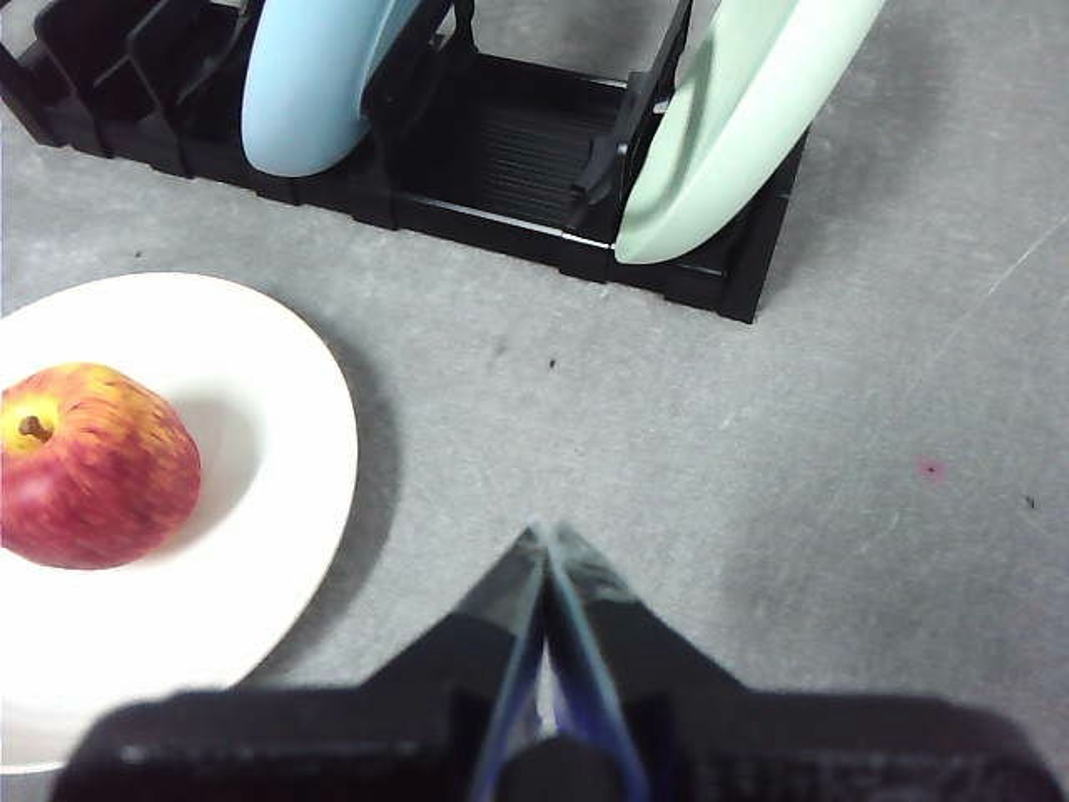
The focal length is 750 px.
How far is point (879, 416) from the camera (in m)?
0.311
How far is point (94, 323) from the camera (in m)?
0.335
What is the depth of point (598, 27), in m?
0.443
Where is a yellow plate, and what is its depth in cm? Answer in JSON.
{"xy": [253, 553], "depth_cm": 29.1}
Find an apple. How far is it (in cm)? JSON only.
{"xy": [89, 466], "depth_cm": 24.4}
